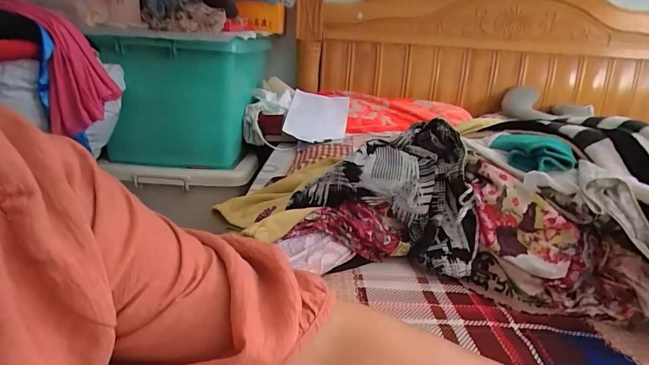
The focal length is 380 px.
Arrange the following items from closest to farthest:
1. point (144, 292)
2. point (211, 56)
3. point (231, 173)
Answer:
point (144, 292) → point (211, 56) → point (231, 173)

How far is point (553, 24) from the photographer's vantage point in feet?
6.392

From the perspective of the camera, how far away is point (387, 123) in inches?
56.26

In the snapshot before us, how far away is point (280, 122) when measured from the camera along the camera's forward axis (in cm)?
136.0

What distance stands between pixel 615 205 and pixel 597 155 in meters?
0.101

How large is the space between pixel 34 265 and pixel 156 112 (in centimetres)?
119.0

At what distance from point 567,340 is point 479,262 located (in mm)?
147

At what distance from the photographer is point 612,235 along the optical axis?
1.752 ft

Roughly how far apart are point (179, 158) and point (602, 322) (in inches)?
49.71

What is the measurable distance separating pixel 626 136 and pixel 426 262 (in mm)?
353

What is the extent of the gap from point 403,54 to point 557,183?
167.2 centimetres

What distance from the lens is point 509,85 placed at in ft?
6.196

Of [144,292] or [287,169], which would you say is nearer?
[144,292]

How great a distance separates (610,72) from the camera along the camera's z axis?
201.9 centimetres

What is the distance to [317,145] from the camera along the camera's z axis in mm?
1247

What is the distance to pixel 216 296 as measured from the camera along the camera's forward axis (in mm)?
218

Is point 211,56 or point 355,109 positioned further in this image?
point 355,109

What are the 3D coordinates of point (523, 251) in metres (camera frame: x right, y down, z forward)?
(0.293, 0.101, 0.558)

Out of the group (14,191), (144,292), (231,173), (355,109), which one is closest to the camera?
(14,191)

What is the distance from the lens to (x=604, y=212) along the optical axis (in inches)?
19.71

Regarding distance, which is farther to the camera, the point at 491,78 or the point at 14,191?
the point at 491,78

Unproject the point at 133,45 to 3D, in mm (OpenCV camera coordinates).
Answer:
(-557, -398, 1109)

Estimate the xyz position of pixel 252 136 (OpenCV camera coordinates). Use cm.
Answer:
(-24.3, -15.5, 128.3)
